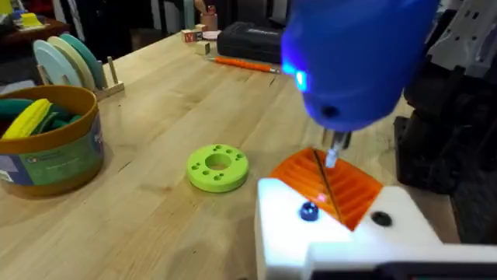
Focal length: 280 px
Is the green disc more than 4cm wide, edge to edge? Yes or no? Yes
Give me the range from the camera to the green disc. 42.5cm
